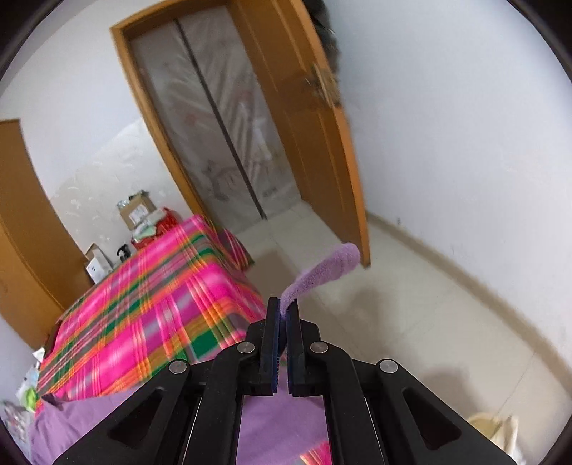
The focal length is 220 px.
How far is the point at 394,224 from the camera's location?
1.222 meters

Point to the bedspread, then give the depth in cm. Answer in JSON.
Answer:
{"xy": [149, 304], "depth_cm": 34.6}

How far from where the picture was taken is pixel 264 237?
1744mm

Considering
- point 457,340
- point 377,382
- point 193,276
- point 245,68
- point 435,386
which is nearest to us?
point 377,382

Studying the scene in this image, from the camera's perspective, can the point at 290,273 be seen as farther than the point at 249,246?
No

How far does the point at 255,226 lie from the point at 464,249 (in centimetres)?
158.6

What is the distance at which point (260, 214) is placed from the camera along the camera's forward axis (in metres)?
1.922

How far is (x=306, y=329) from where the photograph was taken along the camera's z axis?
0.091 metres

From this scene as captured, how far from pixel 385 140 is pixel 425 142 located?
0.252m

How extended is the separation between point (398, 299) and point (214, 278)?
3.028 ft

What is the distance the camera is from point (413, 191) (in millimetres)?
934

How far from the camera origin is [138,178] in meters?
1.146

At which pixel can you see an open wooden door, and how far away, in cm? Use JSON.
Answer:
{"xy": [321, 161], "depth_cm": 106.4}

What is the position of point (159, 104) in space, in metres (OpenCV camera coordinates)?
(-0.894, -1.006, 1.150)

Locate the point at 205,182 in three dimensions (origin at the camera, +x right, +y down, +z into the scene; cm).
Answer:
(-62.3, -48.5, 159.1)

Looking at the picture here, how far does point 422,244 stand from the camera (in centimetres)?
103.6

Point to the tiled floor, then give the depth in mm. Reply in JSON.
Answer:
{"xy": [410, 304], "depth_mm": 901}

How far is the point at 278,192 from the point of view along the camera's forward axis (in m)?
1.894

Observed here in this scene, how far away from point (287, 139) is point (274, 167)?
0.340m

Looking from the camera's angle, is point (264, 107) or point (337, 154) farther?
point (264, 107)
